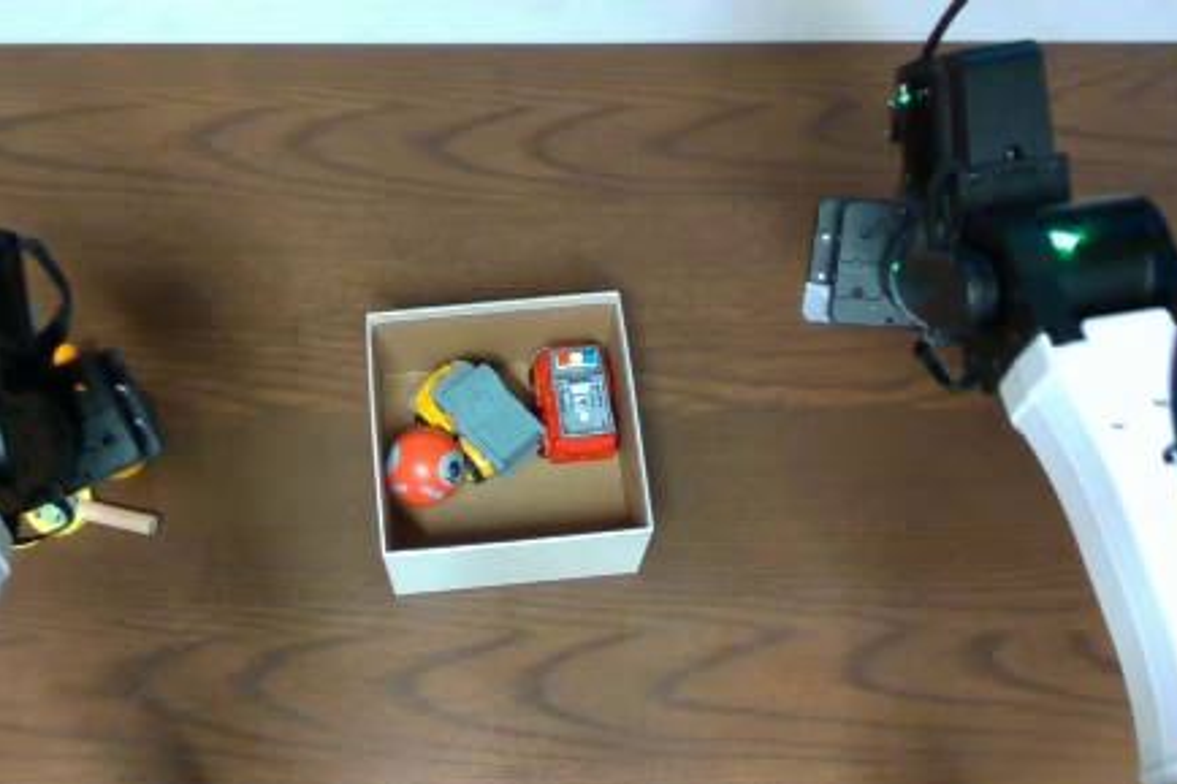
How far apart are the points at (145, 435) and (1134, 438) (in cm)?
49.1
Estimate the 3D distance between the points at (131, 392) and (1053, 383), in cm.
46.9
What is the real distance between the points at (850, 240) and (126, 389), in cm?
40.7
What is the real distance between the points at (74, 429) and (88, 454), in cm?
2.3
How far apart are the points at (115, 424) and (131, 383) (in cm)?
3.1
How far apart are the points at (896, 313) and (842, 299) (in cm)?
3.0
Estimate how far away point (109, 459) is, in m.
0.676
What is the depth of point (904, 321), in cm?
67.4
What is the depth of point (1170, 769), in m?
0.432
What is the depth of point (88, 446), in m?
0.675
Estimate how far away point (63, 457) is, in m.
0.633
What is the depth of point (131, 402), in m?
0.695
